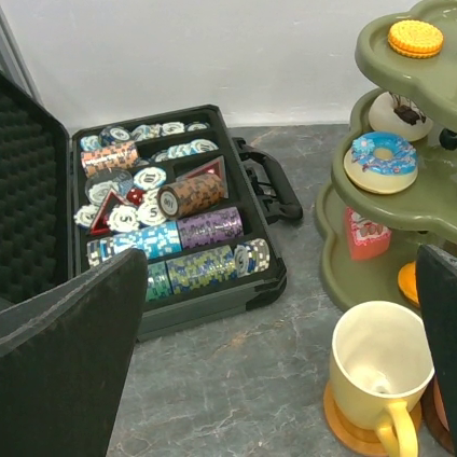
> Someone directly behind the camera, looking where it looks, wants to face the yellow mug. Should they turn left or right?
(A) right (B) left
A
> Suppose the arm on whichever side of the frame is closer handles the blue donut. Is that the right-side arm?
(A) no (B) yes
B
> Cropping away the upper part of the picture bit by bit, which of the yellow mug or the blue donut is the last to remain?
(A) the blue donut (B) the yellow mug
B
> If the items were listed from top to bottom as they appear in the image, would the blue donut come after the yellow mug?
(A) yes (B) no
B
